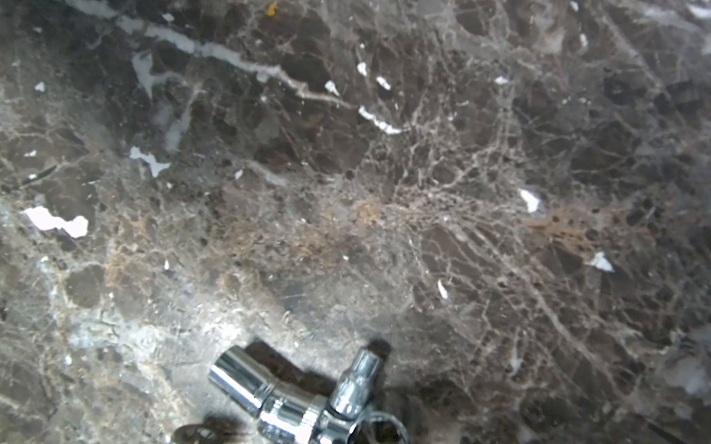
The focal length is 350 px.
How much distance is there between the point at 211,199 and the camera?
14.1 cm

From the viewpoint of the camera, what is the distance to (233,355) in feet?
0.39

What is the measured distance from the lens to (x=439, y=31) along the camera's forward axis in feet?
0.43

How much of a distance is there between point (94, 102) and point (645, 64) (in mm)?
205

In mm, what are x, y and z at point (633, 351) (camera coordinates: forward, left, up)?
(97, -86, -37)

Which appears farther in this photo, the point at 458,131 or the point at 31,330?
the point at 31,330

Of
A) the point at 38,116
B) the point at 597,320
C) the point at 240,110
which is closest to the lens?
the point at 597,320

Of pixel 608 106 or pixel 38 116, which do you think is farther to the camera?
pixel 38 116

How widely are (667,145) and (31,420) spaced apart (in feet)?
0.80

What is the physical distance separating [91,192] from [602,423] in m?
0.20

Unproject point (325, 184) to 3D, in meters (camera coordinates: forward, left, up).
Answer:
(0.131, 0.010, 0.012)

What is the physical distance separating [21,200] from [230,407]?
4.66 inches

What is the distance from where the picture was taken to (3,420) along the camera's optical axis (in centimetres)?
14.6

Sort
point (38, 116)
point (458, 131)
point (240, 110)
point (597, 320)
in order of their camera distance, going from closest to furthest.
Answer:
point (597, 320) → point (458, 131) → point (240, 110) → point (38, 116)

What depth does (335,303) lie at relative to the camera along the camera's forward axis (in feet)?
0.40

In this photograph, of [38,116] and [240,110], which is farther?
[38,116]

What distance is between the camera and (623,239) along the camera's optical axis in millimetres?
103

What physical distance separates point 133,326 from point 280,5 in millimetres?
126

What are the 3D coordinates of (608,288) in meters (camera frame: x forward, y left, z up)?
(0.102, -0.080, -0.019)

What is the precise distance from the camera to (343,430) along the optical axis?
0.10 meters

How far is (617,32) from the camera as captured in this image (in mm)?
114

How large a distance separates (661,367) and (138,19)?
0.22 m

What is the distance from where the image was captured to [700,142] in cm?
10.3
